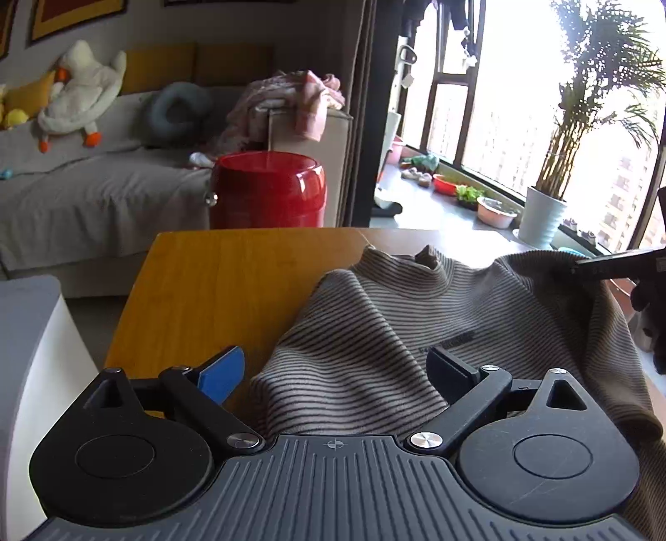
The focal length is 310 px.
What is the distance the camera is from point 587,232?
159.3 centimetres

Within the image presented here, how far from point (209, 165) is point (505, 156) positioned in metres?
2.50

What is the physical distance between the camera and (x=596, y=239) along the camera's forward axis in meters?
1.54

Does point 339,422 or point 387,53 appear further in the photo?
point 387,53

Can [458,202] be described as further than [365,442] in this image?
Yes

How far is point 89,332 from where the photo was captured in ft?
2.61

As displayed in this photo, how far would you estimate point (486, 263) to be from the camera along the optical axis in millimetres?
390

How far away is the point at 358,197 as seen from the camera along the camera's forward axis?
1577mm

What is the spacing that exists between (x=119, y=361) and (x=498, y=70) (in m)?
3.16

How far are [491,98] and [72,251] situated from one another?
3.16 metres

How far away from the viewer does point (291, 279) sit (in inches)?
12.06

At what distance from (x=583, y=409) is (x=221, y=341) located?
0.23 m

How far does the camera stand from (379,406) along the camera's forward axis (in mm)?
155

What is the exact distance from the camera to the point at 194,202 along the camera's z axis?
793mm

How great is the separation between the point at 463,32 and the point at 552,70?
1132 millimetres

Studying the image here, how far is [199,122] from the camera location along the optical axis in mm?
1128

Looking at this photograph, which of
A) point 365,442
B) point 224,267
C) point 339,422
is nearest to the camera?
point 365,442

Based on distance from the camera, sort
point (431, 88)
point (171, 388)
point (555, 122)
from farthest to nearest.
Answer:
1. point (431, 88)
2. point (555, 122)
3. point (171, 388)

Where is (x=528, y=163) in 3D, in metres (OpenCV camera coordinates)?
(1.600, -0.917, 2.087)

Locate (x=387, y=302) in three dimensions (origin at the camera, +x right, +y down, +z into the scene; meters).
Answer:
(0.044, 0.022, 0.251)

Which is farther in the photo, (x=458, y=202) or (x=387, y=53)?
(x=458, y=202)

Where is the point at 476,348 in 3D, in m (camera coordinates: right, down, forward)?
(0.118, 0.061, 0.234)

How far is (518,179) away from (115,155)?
278.5 cm
